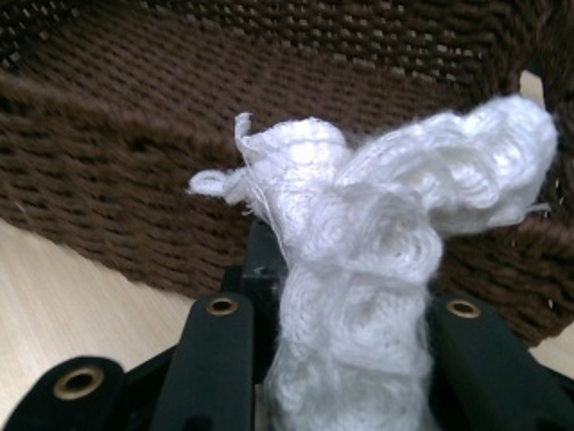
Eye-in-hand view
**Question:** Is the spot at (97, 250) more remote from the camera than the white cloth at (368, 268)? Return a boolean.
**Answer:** True

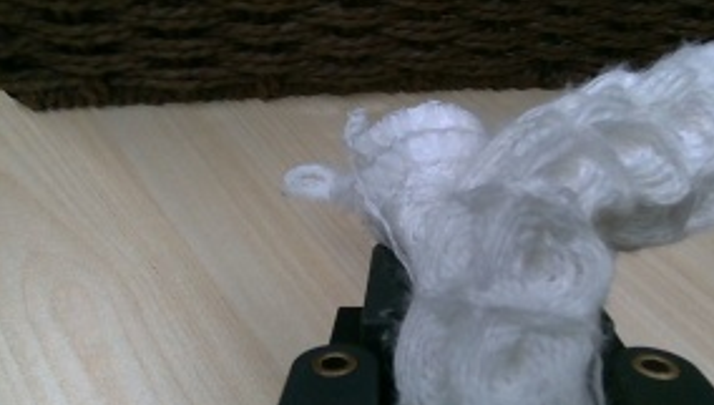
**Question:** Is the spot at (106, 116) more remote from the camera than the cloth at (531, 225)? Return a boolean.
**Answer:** True

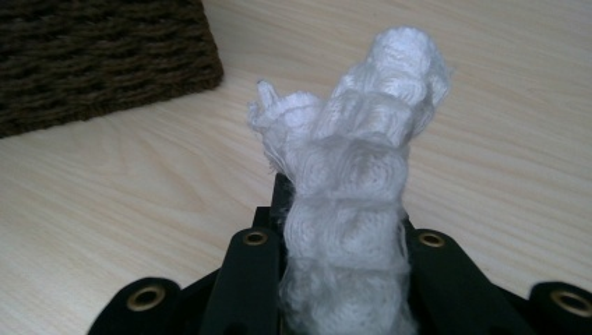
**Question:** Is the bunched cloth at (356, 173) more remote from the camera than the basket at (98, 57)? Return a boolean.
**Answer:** False

